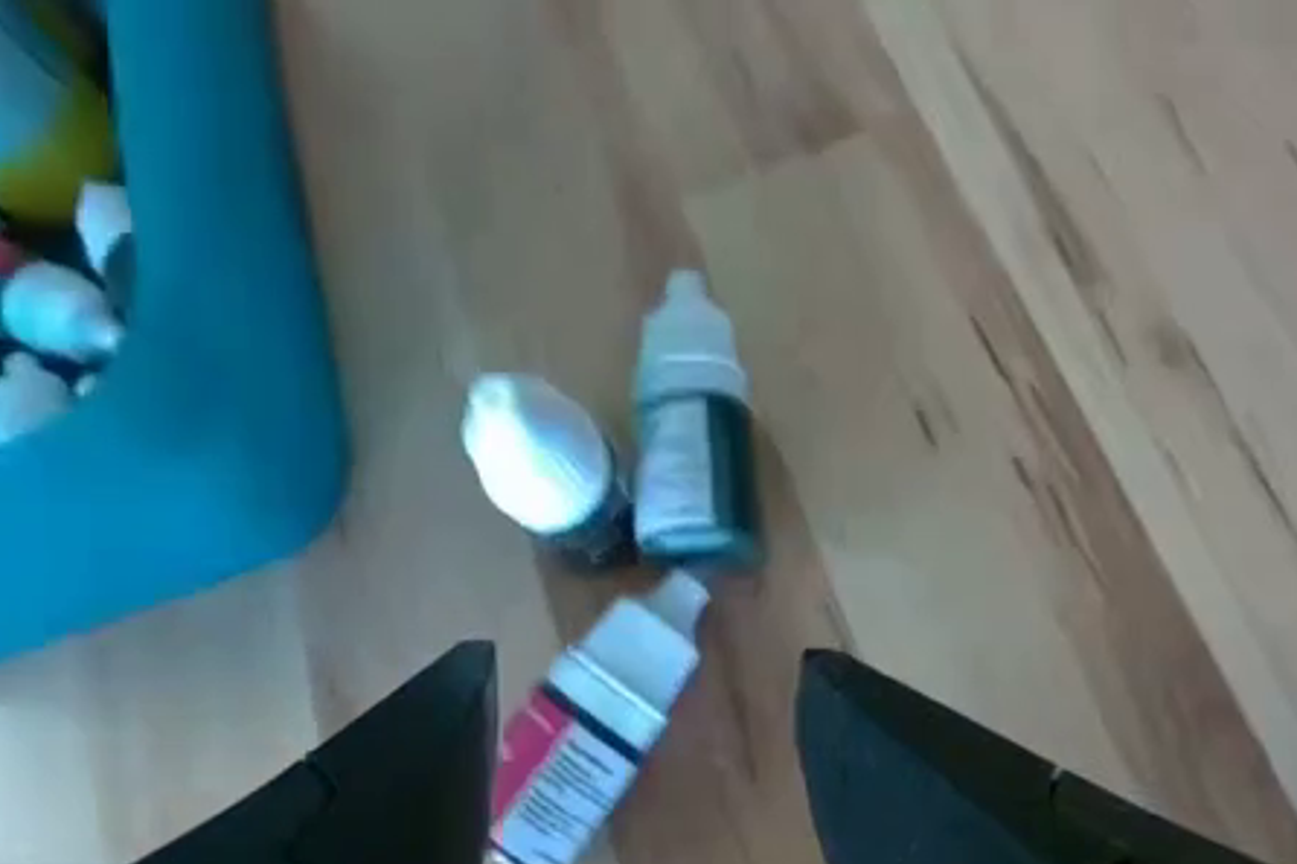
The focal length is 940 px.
Compute the real length of the white cap located at x=536, y=464. Measure in centimeters. Just the number.
2.6
How much jaw opening does the white cap located at x=536, y=464 require, in centimeters? Just the number.
1.8
Work out how far the white-labelled tube located at x=580, y=760 is from the camera's viewpoint. Measure in centimeters. Just the number.
12.9
Compute the depth of the blue bin located at x=196, y=437 in camera coordinates. Measure in centimeters. Just the number.
13.7
